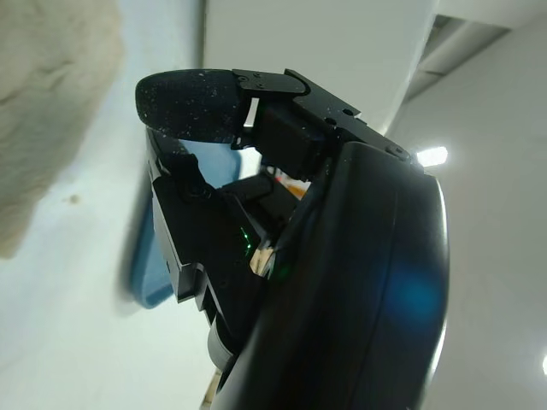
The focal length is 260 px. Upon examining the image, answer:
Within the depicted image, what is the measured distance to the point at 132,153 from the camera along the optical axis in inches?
6.06

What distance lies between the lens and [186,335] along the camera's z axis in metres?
0.368

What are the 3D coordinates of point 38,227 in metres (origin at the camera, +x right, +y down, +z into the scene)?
(-0.096, 0.011, 0.107)

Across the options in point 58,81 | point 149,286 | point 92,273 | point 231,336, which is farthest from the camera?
point 149,286

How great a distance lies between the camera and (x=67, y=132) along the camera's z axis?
109 millimetres

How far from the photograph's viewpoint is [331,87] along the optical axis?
0.202m

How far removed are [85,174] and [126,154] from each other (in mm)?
28

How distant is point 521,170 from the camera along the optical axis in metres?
2.283

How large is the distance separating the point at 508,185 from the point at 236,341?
10.735 ft

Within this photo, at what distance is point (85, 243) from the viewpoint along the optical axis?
0.451 ft

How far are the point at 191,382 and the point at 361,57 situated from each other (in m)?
0.551

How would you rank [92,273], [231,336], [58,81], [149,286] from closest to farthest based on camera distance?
[231,336] < [58,81] < [92,273] < [149,286]

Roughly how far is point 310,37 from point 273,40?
0.091 ft

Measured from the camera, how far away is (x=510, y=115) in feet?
8.306

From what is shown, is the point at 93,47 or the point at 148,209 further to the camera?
the point at 148,209

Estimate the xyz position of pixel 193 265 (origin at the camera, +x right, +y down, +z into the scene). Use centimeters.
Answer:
(-2.0, 1.8, 7.1)

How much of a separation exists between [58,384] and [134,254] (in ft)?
0.270

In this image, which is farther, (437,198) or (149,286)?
(149,286)

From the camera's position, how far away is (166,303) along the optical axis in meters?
0.266

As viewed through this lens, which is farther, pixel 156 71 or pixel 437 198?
pixel 156 71

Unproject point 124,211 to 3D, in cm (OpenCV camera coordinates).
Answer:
(-8.9, 0.6, 16.3)

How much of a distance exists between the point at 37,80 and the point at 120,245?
0.106 meters

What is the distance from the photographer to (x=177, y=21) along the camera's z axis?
0.163 m
